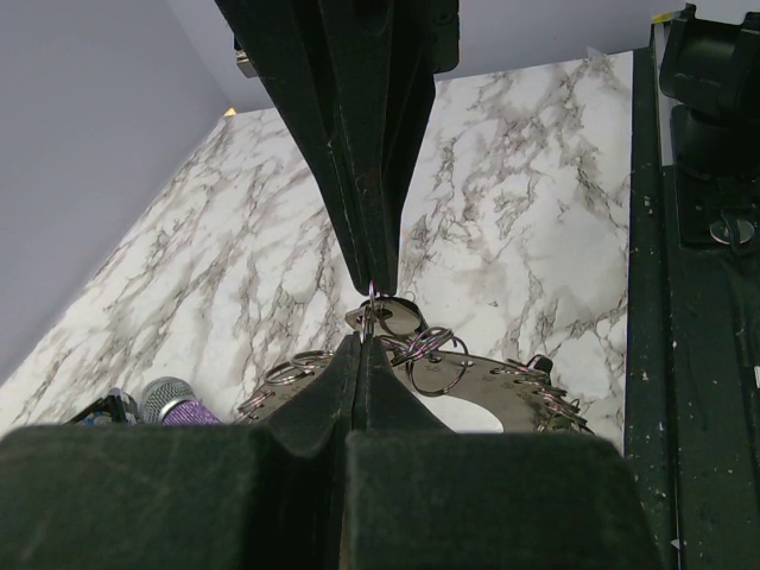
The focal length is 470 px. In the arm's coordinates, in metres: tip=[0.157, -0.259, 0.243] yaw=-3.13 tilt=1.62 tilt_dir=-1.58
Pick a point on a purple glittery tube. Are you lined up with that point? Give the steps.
Purple glittery tube: pixel (191, 412)
Going straight down, the gripper lands at: (491, 539)
Offset right in the image ≈ -0.236 m
Offset up in the image ≈ 0.111 m
Image right, in the arm's axes = (cos(yaw), sin(yaw)) = (cos(-3.13), sin(-3.13)) = (-1.000, -0.012)
Image up, in the arm's axes = (-sin(yaw), cos(yaw)) = (0.012, -1.000)
Move = offset right × image right + offset up × image up = -0.236 × (-1.000, -0.012) + 0.111 × (0.012, -1.000) = (0.237, -0.108) m
Goal = tip + move = (0.157, -0.259) + (0.237, -0.108) = (0.394, -0.367) m
Distance to move = √(0.237² + (-0.108)²) = 0.260 m
Lined up (within 0.02 m)? 0.260 ≥ 0.02, so no
